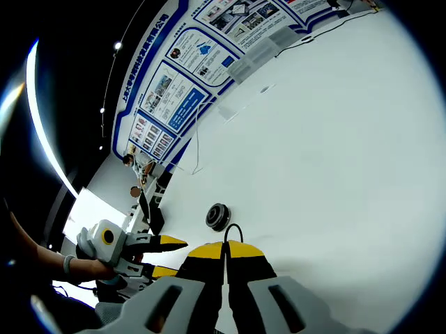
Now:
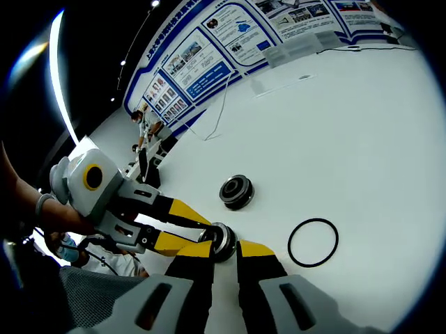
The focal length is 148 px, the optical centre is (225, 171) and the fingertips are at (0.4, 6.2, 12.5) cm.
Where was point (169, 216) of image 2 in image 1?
[162, 247]
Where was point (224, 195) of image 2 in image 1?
[208, 222]
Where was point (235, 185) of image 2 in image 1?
[214, 212]
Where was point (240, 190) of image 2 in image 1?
[218, 215]
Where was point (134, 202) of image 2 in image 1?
[138, 245]
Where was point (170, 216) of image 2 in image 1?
[163, 246]
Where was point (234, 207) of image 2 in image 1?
[218, 228]
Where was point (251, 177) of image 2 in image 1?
[228, 202]
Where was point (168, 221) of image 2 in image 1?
[163, 250]
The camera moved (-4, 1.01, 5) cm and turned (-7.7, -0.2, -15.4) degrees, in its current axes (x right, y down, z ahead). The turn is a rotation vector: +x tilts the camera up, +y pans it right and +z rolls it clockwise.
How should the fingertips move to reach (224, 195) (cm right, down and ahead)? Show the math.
Same point in image 1: (208, 222)
Lens distortion: small
With the camera's turn undone = (208, 222) rotated by (7.7, 0.2, 15.4) degrees = (199, 195)
Shift in x = 199 − 224 = -25 px
Pixels from centre = 199 − 225 = -26 px
Depth = (focal length × move right − pixels from centre × move ahead) / shift = (148 × (-4) − (-26) × 5) / (-25) = (-592 − (-130)) / (-25) = -462 / (-25) = 18.5 cm
Right of the camera = (x − centre x) × depth / focal length = (224 − 225) × 18.5 / 148 = -0.1 cm
Down from the camera = (y − centre y) × depth / focal length = (195 − 171) × 18.5 / 148 = 3.0 cm
From the fingertips = (right, down, depth) − fingertips = (-0.1, 3.0, 18.5) − (0.4, 6.2, 12.5) = (-0.5, -3.2, 6.0) cm
Between the fingers? no
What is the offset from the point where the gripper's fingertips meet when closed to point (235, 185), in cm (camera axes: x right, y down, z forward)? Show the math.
Same point in image 1: (214, 212)
Lens distortion: small
With the camera's turn undone = (214, 212) rotated by (7.7, 0.2, 15.4) degrees = (207, 187)
Shift in x = 207 − 235 = -28 px
Pixels from centre = 207 − 225 = -18 px
Depth = (focal length × move right − pixels from centre × move ahead) / shift = (148 × (-4) − (-18) × 5) / (-28) = (-592 − (-90)) / (-28) = -502 / (-28) = 17.9 cm
Right of the camera = (x − centre x) × depth / focal length = (235 − 225) × 17.9 / 148 = 1.2 cm
Down from the camera = (y − centre y) × depth / focal length = (185 − 171) × 17.9 / 148 = 1.7 cm
From the fingertips = (right, down, depth) − fingertips = (1.2, 1.7, 17.9) − (0.4, 6.2, 12.5) = (0.8, -4.5, 5.4) cm
Between the fingers? no
